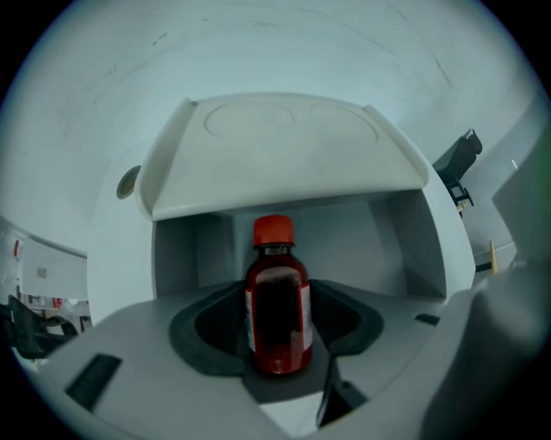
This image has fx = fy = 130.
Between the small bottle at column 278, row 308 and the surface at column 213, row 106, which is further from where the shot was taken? The surface at column 213, row 106.
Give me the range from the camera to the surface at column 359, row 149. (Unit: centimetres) 9.4 centimetres.
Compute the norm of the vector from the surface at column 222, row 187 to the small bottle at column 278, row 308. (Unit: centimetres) 8.0 centimetres.
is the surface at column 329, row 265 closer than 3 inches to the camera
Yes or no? No.
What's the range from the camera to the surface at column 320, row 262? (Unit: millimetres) 117 millimetres.
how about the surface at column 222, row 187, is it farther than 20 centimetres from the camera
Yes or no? No.
